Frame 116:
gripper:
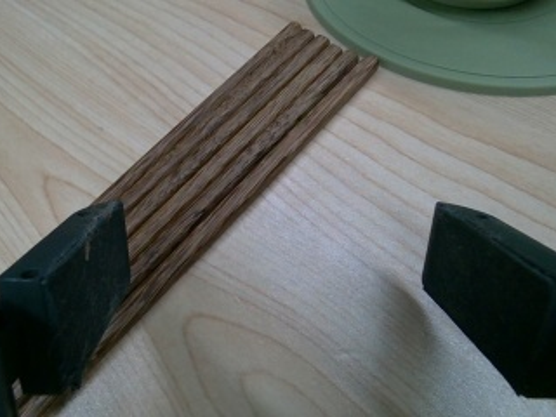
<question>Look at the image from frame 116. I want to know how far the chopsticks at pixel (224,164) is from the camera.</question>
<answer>12.9 centimeters.</answer>
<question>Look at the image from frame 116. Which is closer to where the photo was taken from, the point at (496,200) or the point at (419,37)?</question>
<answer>The point at (496,200).</answer>
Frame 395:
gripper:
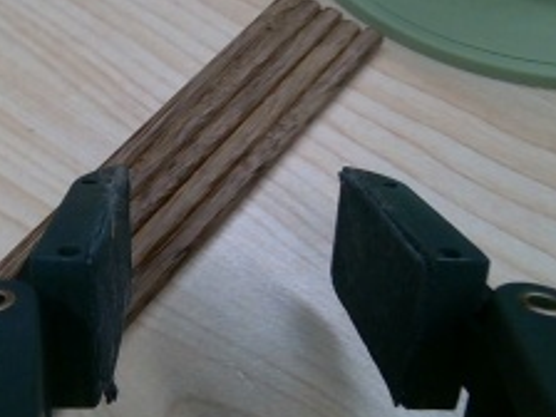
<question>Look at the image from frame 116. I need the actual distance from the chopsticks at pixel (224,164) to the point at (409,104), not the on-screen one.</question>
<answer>7.6 centimeters.</answer>
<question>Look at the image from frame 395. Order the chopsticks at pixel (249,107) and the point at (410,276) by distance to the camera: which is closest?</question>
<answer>The point at (410,276).</answer>
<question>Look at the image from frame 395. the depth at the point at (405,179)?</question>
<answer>14.4 centimeters.</answer>
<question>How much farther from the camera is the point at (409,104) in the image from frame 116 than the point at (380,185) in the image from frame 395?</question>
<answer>5.5 centimeters.</answer>
